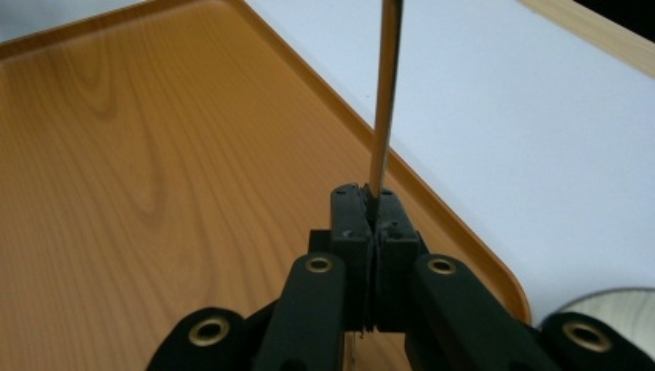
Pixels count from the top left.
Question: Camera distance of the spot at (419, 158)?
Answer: 9.0 inches

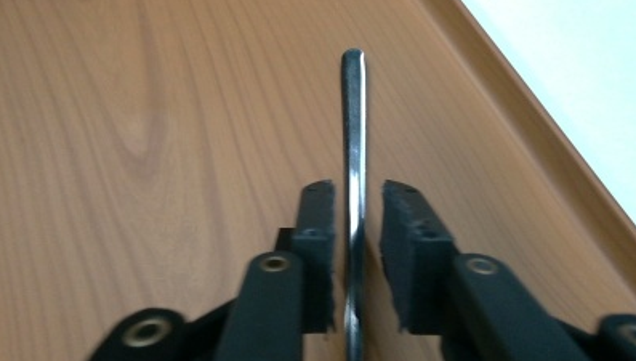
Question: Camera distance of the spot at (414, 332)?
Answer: 3.0 inches

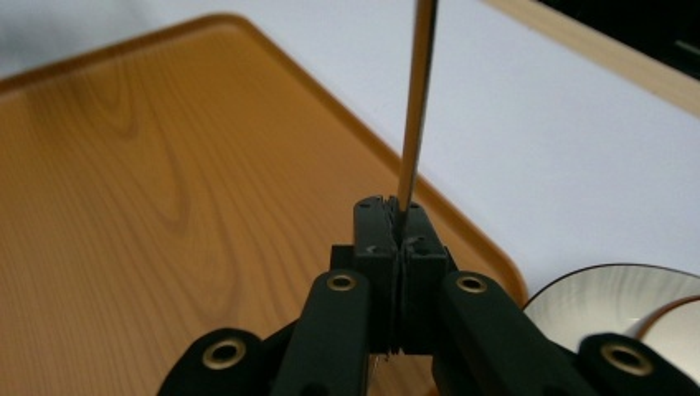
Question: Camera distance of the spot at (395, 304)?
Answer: 3.1 inches

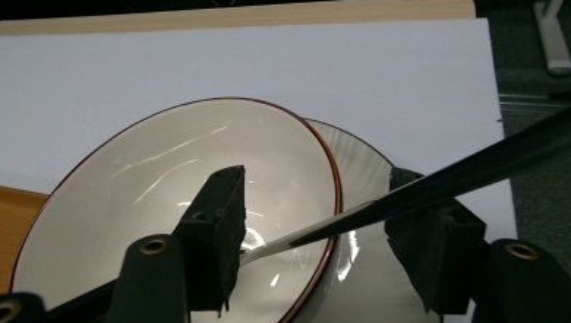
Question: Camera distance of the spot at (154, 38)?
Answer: 14.4 inches

